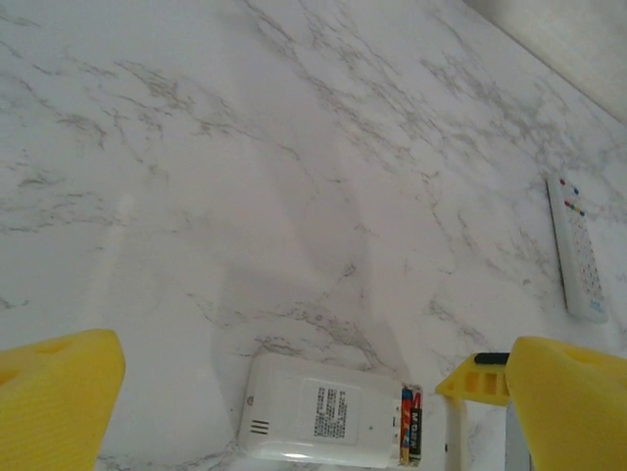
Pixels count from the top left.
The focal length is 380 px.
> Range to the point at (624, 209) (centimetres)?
The camera is 60 cm from the point at (624, 209).
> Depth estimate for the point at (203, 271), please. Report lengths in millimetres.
About 225 mm from the camera.
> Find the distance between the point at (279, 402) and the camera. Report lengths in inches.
The camera is 8 in from the point at (279, 402).
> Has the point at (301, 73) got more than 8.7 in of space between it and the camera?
yes
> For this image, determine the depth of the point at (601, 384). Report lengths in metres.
Close to 0.07 m.
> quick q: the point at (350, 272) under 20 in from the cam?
yes
